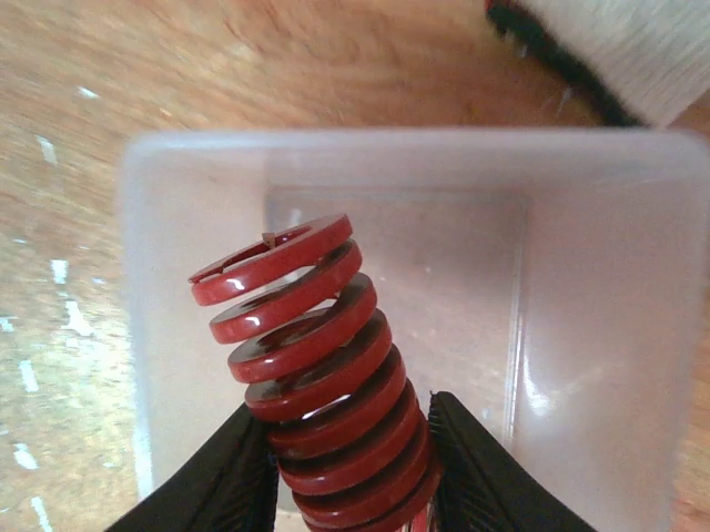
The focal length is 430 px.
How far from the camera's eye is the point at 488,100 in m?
0.141

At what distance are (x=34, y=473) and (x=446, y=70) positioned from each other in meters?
0.225

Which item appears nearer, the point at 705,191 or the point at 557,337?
the point at 705,191

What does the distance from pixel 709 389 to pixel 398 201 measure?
0.128 meters

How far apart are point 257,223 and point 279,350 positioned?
88mm

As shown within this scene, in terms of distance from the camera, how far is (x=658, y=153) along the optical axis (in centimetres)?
7.3

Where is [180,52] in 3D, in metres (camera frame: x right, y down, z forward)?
(-0.059, -0.072, 0.146)

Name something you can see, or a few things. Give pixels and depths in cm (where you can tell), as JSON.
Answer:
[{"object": "large spring", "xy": [316, 366], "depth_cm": 7.5}, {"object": "bin", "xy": [599, 333]}]

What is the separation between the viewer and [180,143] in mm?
79

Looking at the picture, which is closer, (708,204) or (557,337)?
(708,204)

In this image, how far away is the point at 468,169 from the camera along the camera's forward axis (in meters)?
0.144

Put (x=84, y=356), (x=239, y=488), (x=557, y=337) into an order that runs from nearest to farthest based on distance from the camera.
(x=239, y=488) → (x=557, y=337) → (x=84, y=356)

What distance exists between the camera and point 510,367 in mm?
153

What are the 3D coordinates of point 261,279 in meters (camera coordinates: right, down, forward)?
(-0.015, 0.003, 0.070)

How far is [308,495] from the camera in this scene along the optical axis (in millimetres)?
78

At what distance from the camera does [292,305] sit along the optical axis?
2.83 inches

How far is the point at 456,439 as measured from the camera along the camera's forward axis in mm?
70

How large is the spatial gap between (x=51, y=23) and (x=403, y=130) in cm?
12.8
